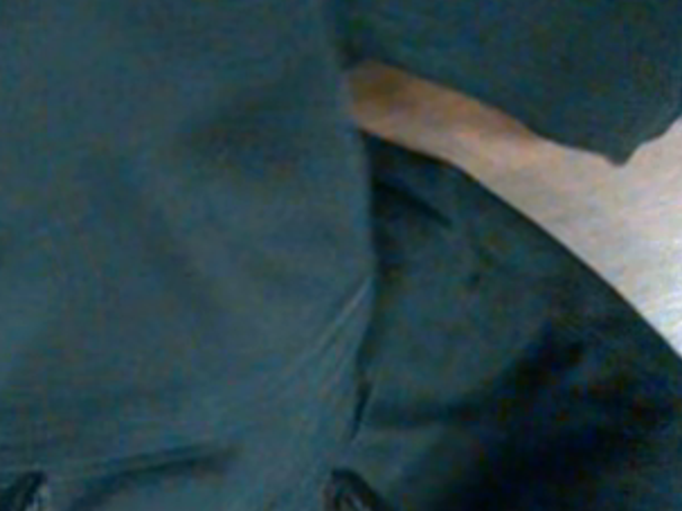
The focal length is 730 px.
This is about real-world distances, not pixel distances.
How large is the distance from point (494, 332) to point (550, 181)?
59 millimetres

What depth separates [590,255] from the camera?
292 mm

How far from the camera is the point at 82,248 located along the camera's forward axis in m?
0.251

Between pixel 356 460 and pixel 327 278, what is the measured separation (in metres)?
0.071

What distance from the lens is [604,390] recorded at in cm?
28.9

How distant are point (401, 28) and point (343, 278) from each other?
9.2 centimetres

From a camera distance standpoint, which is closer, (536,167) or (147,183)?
(147,183)

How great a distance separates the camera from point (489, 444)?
0.288 meters

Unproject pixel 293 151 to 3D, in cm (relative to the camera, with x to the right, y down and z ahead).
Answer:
(-1.7, -3.7, 26.3)

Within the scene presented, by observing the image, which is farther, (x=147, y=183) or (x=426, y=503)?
(x=426, y=503)

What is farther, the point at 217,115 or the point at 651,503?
the point at 651,503

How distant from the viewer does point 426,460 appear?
0.286 meters

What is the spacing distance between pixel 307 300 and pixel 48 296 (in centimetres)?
9.3

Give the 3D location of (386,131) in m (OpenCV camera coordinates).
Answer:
(0.015, -0.045, 0.273)

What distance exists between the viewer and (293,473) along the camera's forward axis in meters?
0.271

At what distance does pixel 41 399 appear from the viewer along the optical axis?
0.249 metres

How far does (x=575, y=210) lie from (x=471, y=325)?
5.7cm

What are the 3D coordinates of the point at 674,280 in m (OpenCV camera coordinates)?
(0.121, 0.009, 0.300)

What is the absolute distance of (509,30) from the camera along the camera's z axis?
278mm

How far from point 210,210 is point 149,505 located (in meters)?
0.107

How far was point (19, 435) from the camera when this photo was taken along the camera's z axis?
0.246 m
